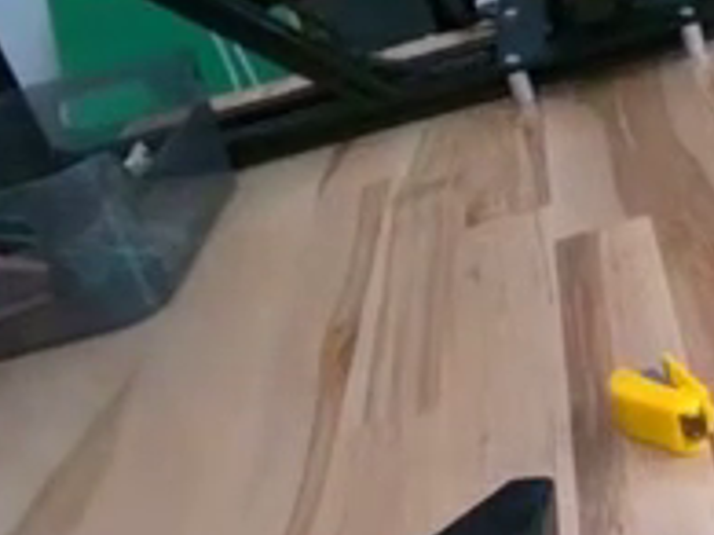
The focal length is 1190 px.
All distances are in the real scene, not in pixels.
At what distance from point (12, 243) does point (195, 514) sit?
215 mm

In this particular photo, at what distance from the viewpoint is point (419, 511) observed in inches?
15.32

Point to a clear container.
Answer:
(38, 221)

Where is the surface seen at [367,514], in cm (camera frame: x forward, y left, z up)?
(39.8, -0.5, -8.1)

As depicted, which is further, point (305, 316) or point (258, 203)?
point (258, 203)

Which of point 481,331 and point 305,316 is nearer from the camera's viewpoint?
point 481,331

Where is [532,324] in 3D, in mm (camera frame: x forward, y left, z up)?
(470, -70, -22)

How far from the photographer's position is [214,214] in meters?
0.70

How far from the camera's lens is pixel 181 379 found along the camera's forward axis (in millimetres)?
542

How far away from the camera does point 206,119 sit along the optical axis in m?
0.73

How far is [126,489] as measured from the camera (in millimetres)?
475

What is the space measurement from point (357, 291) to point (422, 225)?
0.06 m

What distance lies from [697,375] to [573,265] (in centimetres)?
11.6

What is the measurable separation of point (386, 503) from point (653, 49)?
0.41 meters

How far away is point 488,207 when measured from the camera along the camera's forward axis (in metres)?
0.59

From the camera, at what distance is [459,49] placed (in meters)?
0.80

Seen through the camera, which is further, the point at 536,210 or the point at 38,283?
the point at 38,283

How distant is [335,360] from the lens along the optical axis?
1.662ft
